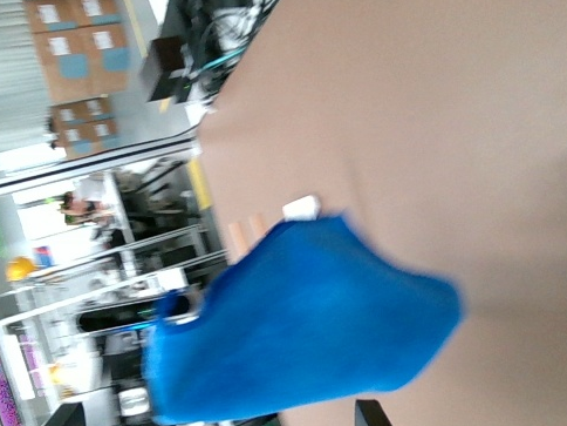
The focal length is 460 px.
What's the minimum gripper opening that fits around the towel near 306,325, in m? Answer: about 0.100 m
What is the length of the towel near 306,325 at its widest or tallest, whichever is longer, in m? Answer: about 0.186 m
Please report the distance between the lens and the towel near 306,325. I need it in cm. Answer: about 24.2 cm
